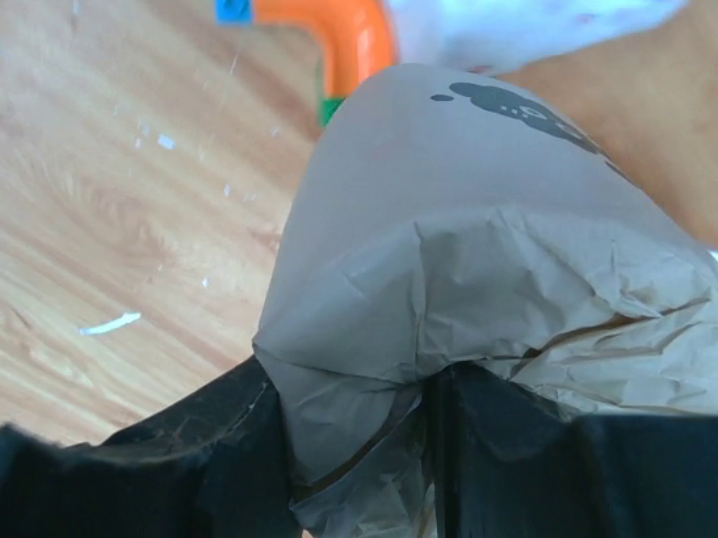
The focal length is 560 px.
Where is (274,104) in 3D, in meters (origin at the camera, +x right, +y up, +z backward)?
(-0.043, 0.086, -0.295)

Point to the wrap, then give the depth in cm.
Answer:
(351,404), 10.2 cm

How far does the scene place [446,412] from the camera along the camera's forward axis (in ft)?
0.311

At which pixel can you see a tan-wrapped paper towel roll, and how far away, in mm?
(502,265), 95 mm

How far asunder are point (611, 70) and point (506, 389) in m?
0.295

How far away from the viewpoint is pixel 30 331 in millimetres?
313

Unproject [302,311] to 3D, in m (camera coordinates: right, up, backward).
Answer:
(-0.009, -0.007, -0.095)

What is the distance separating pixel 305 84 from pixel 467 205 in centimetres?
22.3

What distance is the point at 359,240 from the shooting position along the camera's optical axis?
9.4 cm

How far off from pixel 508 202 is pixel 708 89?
1.085 ft

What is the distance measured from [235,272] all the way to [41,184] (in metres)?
0.104

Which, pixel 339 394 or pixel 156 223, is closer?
pixel 339 394

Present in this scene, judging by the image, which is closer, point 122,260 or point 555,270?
point 555,270

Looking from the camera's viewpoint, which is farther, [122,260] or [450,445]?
[122,260]

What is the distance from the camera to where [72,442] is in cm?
34.2

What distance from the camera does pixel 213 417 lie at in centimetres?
8.3

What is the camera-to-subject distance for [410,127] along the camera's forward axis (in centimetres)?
12.6

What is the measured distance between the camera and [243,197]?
1.013ft

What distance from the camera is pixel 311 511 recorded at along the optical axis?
0.360 ft
